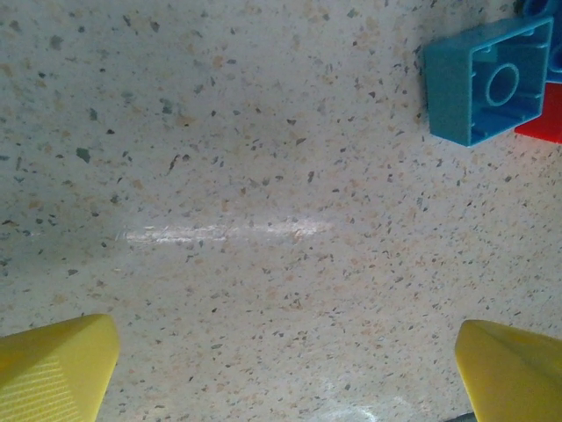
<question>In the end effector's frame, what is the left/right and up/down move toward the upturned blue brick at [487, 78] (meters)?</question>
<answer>0.063 m to the right, then 0.061 m up</answer>
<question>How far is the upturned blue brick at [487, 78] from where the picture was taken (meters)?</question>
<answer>0.107 m</answer>
